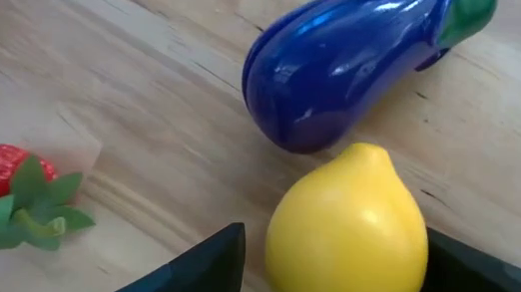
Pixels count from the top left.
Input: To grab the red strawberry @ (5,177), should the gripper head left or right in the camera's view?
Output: Left
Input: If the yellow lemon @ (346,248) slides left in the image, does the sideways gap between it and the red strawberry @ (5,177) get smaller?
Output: Yes
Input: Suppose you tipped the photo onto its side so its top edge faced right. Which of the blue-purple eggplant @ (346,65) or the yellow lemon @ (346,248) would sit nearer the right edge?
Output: The blue-purple eggplant
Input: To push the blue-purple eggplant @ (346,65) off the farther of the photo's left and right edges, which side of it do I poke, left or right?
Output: Right
